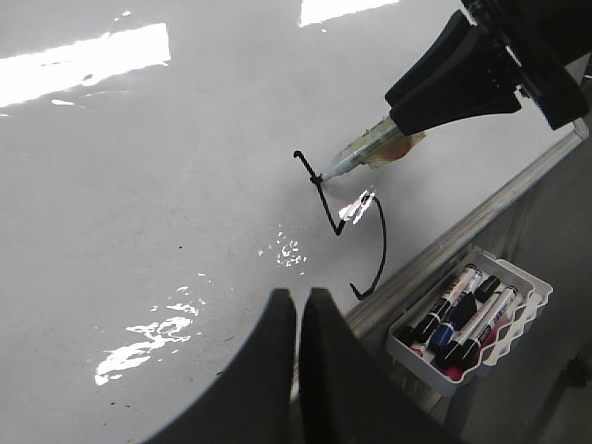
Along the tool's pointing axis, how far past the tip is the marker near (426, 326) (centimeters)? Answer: ~34.0 centimeters.
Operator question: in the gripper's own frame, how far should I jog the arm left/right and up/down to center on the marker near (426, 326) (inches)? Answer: 5.5 inches to the right; 10.0 inches down.
